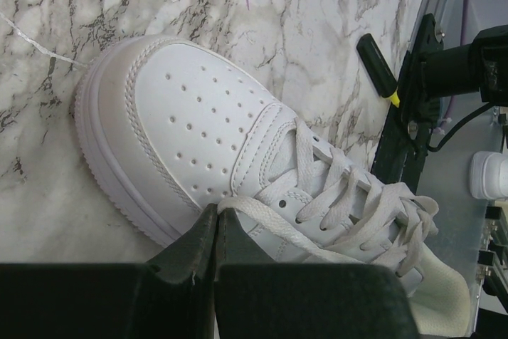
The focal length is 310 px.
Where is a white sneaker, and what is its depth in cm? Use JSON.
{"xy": [501, 174], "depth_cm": 59.1}
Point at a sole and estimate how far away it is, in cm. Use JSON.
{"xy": [111, 178], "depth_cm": 14.8}
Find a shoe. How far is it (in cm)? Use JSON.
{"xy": [193, 139], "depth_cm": 13.8}
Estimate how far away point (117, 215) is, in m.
0.170
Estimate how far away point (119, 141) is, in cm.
13.4
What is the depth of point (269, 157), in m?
0.148
